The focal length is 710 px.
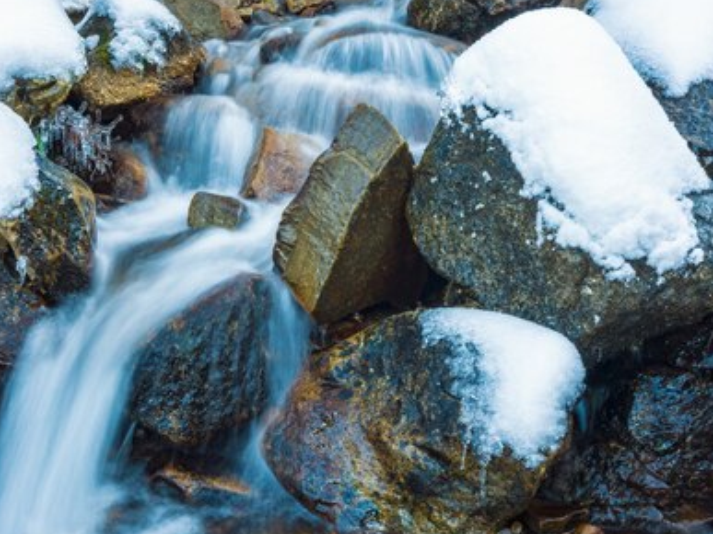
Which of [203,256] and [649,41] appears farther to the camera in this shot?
[649,41]

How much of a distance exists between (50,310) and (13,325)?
20 cm

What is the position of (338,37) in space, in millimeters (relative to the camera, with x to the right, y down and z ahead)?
(-170, -2018, 6384)

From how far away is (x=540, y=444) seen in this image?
284cm

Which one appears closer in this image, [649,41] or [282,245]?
[282,245]

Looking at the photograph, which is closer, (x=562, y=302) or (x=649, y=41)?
(x=562, y=302)

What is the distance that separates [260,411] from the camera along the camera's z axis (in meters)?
3.50

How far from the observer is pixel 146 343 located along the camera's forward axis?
136 inches

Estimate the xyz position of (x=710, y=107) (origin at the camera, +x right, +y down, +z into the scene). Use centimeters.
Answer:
(222, -100, 463)

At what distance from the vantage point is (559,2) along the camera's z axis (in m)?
6.71

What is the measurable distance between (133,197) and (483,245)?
2491mm

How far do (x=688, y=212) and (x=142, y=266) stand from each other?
9.04ft

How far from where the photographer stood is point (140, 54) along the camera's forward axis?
5034mm

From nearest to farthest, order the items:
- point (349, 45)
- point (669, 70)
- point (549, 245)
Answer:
point (549, 245) < point (669, 70) < point (349, 45)

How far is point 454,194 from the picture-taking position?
3.40m

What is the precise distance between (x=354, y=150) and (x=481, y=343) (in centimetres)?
118

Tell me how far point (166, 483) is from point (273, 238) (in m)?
1.51

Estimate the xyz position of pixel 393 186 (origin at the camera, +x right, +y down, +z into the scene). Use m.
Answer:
(0.18, -0.40, 3.57)

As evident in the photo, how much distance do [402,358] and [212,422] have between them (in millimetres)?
986

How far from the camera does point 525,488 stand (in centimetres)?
287

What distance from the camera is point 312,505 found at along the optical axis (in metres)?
3.16

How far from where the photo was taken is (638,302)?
3.03 m

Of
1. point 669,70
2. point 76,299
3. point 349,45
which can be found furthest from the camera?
point 349,45
